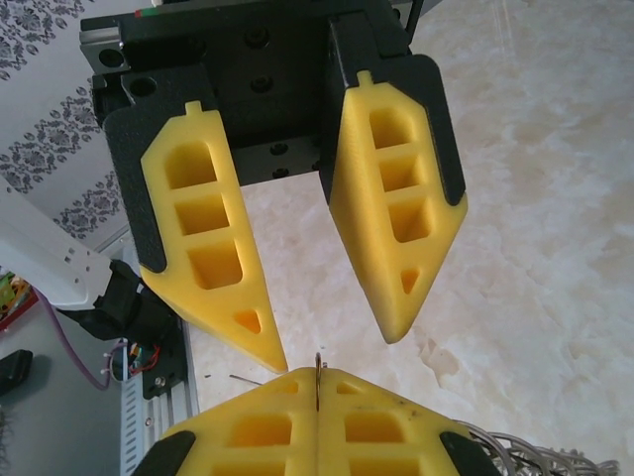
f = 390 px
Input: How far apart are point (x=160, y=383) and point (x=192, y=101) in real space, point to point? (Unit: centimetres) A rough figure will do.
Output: roughly 50 centimetres
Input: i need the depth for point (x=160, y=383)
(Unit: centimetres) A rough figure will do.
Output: roughly 51 centimetres
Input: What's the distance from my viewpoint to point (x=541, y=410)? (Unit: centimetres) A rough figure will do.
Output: roughly 31 centimetres
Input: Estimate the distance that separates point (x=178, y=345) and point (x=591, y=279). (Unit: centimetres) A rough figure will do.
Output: roughly 49 centimetres
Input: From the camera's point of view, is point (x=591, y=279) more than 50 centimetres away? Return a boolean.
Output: false
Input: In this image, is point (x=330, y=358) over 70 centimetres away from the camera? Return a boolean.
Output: false
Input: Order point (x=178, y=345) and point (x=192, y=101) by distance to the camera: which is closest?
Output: point (x=192, y=101)
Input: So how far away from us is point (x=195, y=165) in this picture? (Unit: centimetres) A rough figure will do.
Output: roughly 10 centimetres
